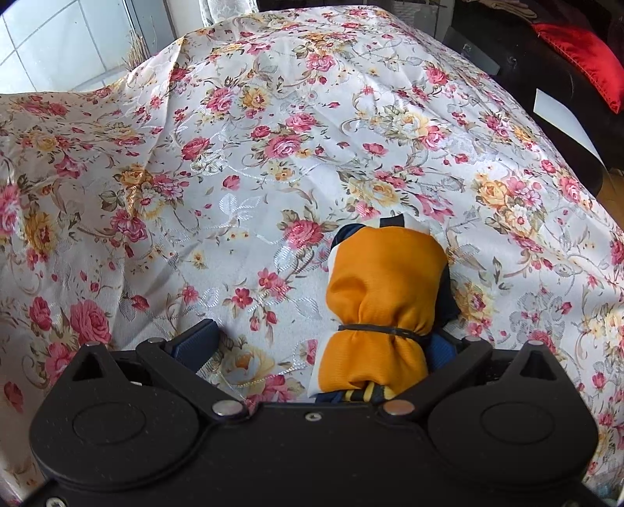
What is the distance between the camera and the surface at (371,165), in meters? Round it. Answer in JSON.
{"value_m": 0.18}

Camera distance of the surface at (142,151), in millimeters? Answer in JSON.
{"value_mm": 187}

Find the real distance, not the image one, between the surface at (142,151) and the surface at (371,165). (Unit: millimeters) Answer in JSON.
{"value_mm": 171}

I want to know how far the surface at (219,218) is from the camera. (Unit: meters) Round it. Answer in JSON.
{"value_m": 0.17}

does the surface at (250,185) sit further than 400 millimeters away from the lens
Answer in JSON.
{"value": false}

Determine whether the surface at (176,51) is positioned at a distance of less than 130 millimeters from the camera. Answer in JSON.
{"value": false}

